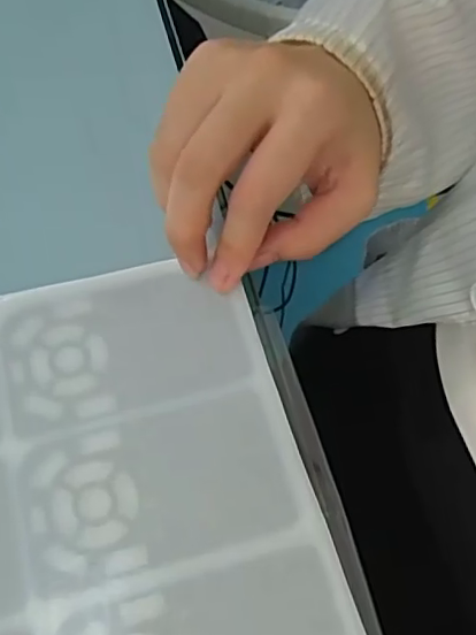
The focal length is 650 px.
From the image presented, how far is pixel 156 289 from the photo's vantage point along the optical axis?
27.6 cm

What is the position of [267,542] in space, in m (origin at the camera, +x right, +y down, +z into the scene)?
(0.010, 0.082, 0.231)

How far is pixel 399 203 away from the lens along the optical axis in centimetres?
32.5

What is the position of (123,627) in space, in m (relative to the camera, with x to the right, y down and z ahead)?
(-0.039, 0.106, 0.215)

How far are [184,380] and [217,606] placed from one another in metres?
0.085

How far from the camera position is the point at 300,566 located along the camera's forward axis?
22.8cm

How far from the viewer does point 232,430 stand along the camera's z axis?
0.819 feet

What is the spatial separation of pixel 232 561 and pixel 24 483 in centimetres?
8.2

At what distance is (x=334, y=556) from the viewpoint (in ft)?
0.754

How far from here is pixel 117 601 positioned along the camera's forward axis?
8.63 inches

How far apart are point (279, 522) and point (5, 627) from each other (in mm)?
101

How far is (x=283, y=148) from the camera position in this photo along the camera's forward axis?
23.8 cm

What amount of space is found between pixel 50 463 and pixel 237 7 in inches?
23.53

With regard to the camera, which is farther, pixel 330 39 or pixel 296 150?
pixel 330 39

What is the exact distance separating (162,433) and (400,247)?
0.191 m

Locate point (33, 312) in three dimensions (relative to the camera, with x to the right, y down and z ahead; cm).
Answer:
(-8.6, -0.1, 26.7)

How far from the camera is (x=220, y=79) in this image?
9.60 inches

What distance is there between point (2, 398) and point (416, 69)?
0.744 feet

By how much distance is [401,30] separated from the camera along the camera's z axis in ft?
0.919
